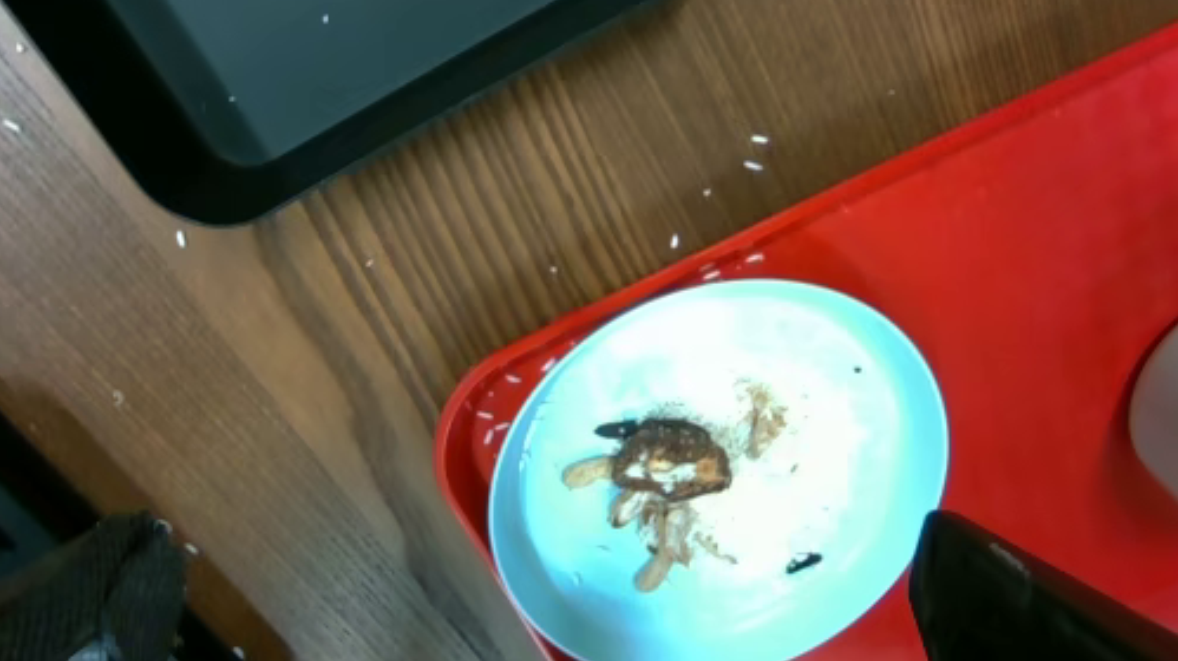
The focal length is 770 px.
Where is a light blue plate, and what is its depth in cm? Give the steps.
Position in the image: (721, 624)
Edge pixels: (494, 481), (943, 481)
Size in pixels = 943 - 494 = 449 px
True size ≈ 18.1 cm
Depth = focal length × true size / size in pixels = 770 × 18.1 / 449 = 31.0 cm
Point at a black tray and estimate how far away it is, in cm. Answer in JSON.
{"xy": [223, 152], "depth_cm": 25.1}
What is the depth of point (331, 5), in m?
0.242
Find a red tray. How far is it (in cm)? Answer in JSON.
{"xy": [1094, 208], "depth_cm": 30.1}
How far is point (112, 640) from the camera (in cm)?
8.2
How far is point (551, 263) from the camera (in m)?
0.282
